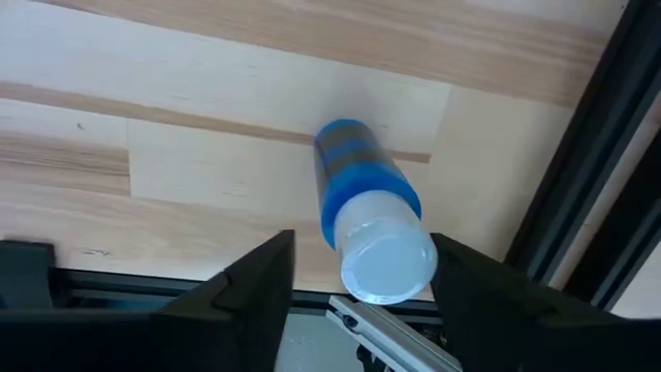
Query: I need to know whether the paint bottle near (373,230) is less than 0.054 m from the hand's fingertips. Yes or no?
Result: yes
